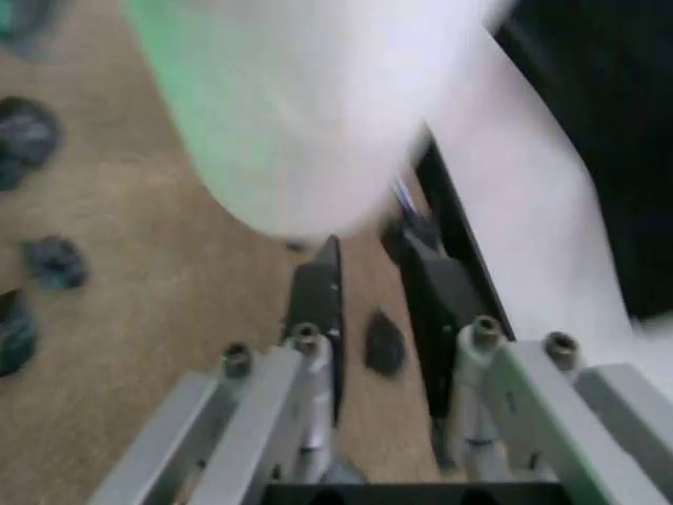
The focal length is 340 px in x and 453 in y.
Prompt: Depth of pixel 129,428 from the viewer? A rough figure will do.
Response: around 11 inches

Prompt: does pixel 378,219 sit further than 37 inches away from the lens
Response: no

Prompt: Could you estimate how far pixel 136,53 is from the camera? A rough figure will do.
Response: around 16 inches

Prompt: What is the depth value of pixel 347,413? A rough figure will do.
Response: around 15 inches

Prompt: Give the depth of pixel 282,254 relative to the camera. A rough figure will do.
Response: around 16 inches

